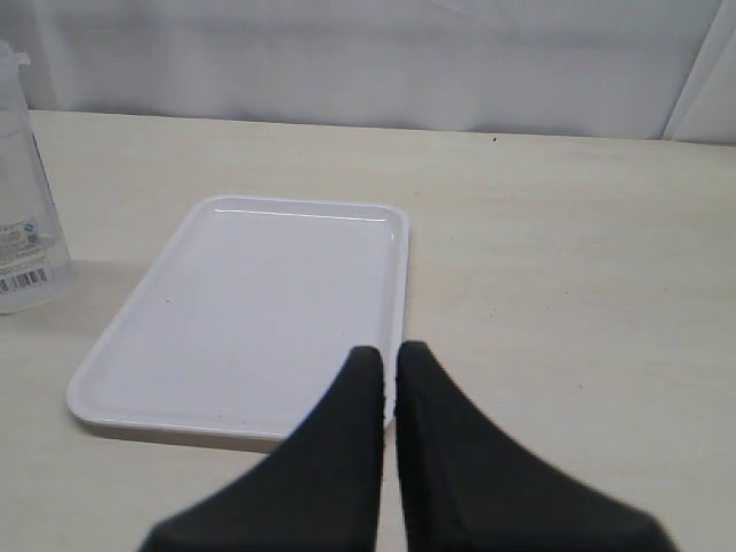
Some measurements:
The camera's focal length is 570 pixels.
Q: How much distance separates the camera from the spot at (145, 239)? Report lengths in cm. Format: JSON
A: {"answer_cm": 50.9}
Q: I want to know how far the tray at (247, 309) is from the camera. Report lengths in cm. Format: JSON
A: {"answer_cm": 43.0}
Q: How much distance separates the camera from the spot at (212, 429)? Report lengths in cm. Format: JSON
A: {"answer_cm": 33.2}
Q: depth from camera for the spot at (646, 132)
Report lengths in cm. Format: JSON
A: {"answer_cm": 72.4}
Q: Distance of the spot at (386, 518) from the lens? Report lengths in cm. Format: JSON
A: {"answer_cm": 30.2}
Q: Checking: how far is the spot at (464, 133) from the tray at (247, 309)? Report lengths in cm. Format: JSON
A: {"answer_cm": 42.1}
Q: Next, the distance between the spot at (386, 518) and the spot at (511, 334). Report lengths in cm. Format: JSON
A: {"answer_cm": 16.9}
